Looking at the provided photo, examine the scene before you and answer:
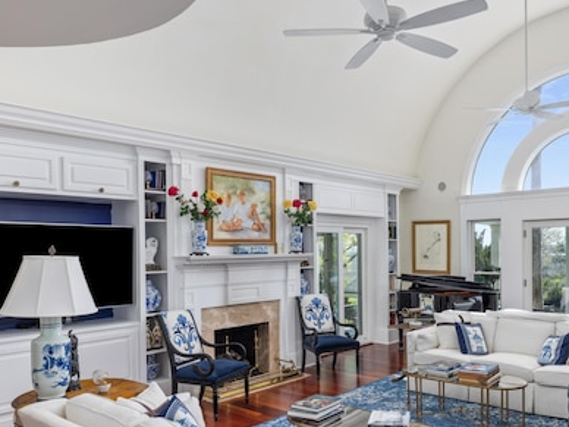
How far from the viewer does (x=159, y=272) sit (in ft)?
18.3

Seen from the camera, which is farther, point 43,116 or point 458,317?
point 458,317

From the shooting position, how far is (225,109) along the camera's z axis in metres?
6.11

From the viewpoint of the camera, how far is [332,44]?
6.24 m

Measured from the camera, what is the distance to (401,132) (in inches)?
328

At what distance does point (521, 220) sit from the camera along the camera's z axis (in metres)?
7.48

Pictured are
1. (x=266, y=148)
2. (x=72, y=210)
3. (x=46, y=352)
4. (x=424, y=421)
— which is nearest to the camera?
(x=46, y=352)

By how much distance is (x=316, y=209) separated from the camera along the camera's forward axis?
6.92m

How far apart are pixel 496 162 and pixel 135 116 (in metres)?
5.52

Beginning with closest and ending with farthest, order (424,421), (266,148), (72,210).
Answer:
(424,421) → (72,210) → (266,148)

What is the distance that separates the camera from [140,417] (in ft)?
7.90

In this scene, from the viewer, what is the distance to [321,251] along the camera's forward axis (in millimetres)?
7674

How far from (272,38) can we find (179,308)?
310 cm

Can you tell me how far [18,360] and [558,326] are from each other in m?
5.10

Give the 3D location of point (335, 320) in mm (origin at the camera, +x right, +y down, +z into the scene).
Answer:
(681, 1434, 6722)

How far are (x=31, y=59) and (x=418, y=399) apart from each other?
447cm

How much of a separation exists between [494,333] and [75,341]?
13.7ft

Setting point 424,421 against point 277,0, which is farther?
point 277,0

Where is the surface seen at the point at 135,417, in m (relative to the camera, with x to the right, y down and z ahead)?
(-0.68, 0.94, 2.41)

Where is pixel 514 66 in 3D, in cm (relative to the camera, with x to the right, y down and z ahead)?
(355, -228, 766)

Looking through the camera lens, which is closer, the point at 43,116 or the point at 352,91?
the point at 43,116

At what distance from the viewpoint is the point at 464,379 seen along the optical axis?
413 centimetres

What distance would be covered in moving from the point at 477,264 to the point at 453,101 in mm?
2755
